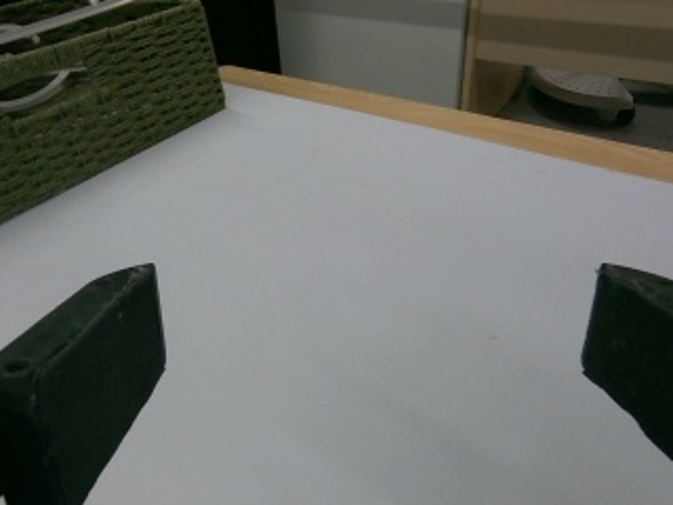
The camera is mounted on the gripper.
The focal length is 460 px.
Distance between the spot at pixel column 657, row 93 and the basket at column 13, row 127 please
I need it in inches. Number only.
84
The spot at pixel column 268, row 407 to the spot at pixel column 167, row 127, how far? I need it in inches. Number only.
14
